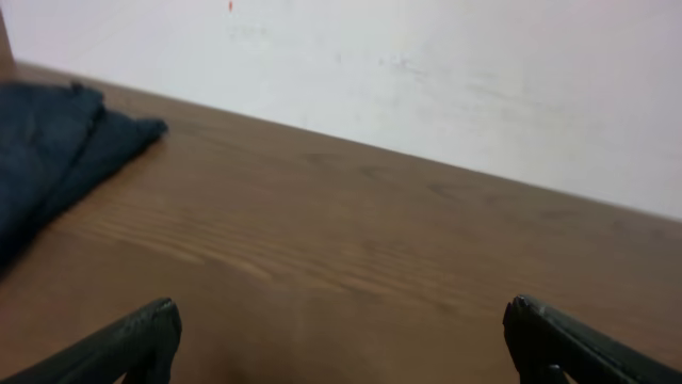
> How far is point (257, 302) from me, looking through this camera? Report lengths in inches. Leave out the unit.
11.4
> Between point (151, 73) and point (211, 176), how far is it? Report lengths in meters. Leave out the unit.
0.289
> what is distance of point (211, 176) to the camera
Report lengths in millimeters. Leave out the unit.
426
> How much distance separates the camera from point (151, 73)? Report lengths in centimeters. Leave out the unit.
58.1
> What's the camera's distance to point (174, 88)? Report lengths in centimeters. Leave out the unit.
59.3
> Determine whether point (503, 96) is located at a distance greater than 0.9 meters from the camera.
no
